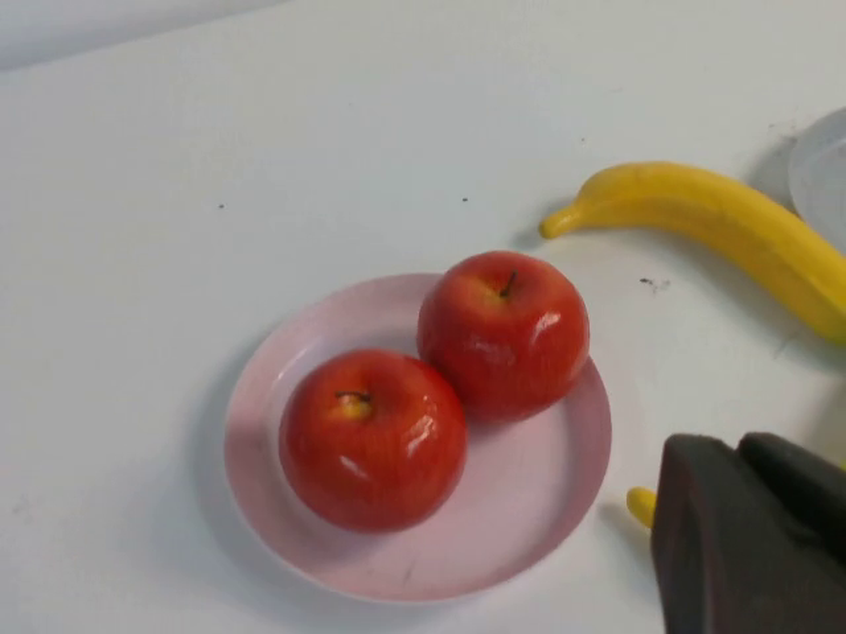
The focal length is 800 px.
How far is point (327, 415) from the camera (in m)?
0.32
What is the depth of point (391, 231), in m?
0.49
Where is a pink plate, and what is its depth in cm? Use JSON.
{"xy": [526, 489], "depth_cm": 37.3}
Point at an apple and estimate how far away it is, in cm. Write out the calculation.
Pixel: (372, 429)
Opposite edges: (279, 440), (465, 440)
Apparent span = 465 − 279 = 186 px
Physical span ≈ 7.6 cm
Depth = focal length × physical span / apparent span = 800 × 7.6 / 186 = 32.7 cm
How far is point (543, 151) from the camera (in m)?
0.53
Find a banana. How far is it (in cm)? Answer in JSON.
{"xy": [703, 205], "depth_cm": 44.5}
